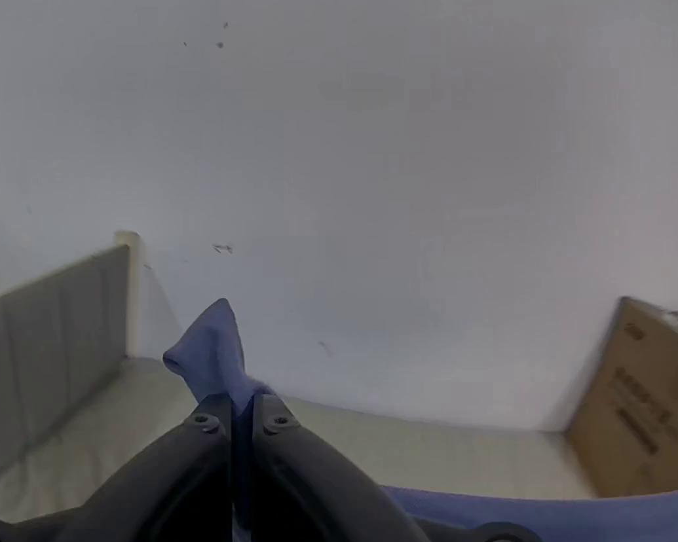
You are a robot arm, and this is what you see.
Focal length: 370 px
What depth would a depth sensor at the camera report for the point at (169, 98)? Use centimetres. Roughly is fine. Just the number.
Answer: 85
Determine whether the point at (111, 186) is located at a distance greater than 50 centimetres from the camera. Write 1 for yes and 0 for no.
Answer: 1
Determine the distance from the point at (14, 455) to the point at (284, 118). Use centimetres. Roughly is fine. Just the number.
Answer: 101
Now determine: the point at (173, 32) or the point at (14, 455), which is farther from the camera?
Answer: point at (173, 32)
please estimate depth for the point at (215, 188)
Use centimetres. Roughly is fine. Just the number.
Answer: 92
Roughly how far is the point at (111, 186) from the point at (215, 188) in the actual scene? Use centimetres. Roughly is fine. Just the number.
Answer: 33
